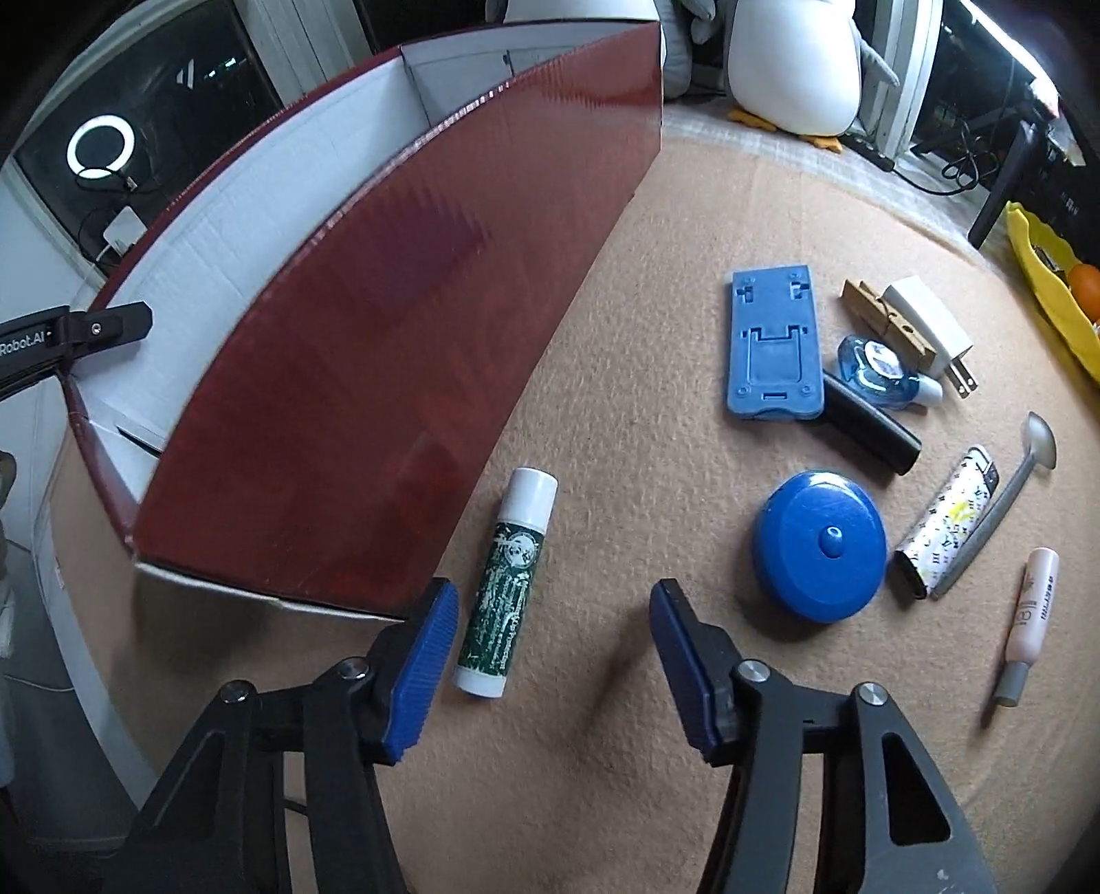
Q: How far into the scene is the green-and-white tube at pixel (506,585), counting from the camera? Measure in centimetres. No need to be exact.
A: approx. 12 centimetres
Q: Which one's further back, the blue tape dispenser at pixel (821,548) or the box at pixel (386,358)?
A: the blue tape dispenser
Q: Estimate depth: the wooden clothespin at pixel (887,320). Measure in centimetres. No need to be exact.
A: approx. 13 centimetres
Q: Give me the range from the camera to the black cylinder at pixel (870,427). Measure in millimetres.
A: approx. 123 millimetres
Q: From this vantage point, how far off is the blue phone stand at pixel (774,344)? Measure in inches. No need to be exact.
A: approx. 5 inches
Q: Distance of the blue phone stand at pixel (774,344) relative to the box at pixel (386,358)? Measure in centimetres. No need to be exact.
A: approx. 13 centimetres
